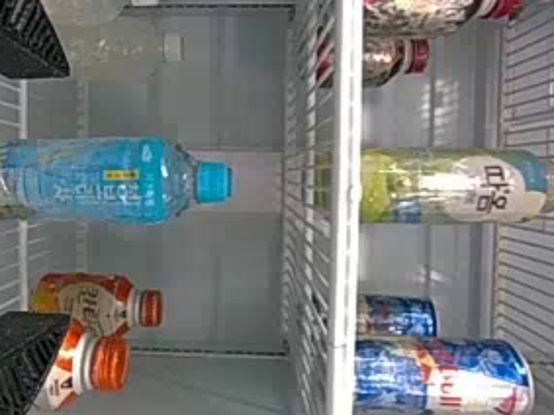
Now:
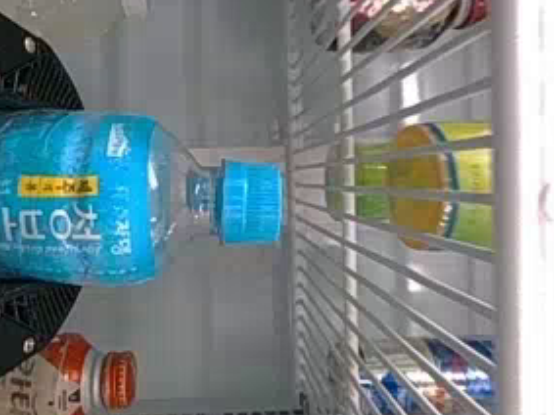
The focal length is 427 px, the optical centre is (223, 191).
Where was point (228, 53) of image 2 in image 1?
[242, 79]
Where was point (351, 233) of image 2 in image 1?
[309, 217]
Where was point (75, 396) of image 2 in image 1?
[123, 313]
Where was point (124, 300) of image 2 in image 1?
[155, 263]
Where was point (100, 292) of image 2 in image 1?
[138, 256]
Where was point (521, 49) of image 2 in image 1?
[341, 126]
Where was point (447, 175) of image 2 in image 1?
hidden
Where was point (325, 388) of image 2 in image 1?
[296, 328]
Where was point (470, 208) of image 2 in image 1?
hidden
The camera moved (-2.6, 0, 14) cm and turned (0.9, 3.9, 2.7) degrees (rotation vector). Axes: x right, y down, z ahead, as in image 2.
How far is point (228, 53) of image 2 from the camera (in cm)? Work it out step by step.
In image 1: (242, 79)
Lens distortion: small
With the camera's turn undone = (242, 79) rotated by (-0.9, -3.9, -2.7) degrees = (208, 86)
Disparity in y = 86 - 53 = 33 px
Pixels from centre = 86 - 191 = -105 px
Depth = (focal length * move down - pixels from centre * move ahead) / disparity = (427 * 0 - (-105) * 14) / 33 = (0 - (-1470)) / 33 = 1470 / 33 = 44.5 cm
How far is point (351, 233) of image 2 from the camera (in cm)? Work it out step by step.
In image 1: (309, 217)
Lens distortion: small
With the camera's turn undone = (309, 217) rotated by (-0.9, -3.9, -2.7) degrees = (280, 220)
Disparity in x = 280 - 351 = -71 px
Pixels from centre = 280 - 223 = 57 px
Depth = (focal length * move right - pixels from centre * move ahead) / disparity = (427 * (-2.6) - 57 * 14) / (-71) = (-1110.2 - 798) / (-71) = -1908.2 / (-71) = 26.9 cm
